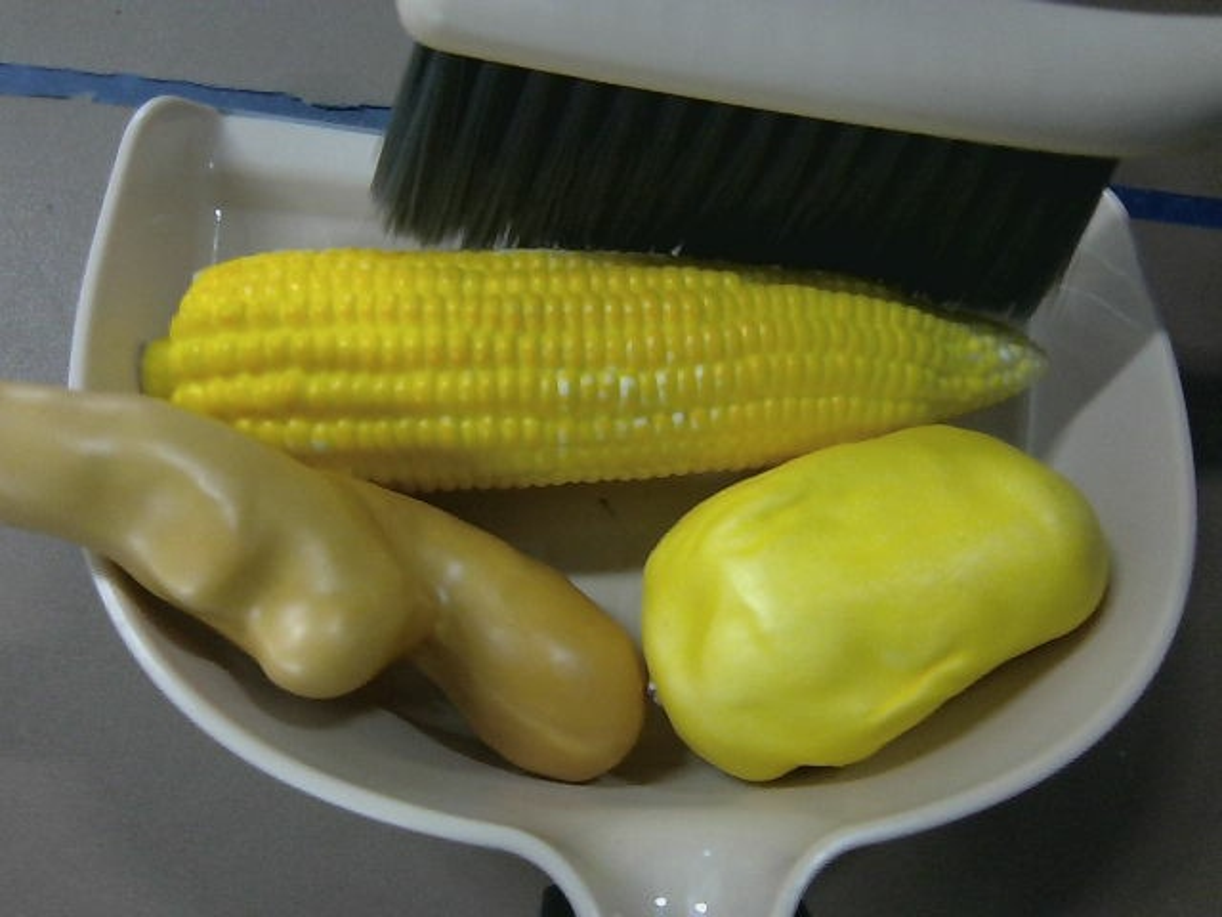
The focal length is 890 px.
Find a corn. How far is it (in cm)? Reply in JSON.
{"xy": [573, 375], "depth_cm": 16.7}
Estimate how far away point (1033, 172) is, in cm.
17.5
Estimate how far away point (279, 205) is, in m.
0.220
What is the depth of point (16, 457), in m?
0.137
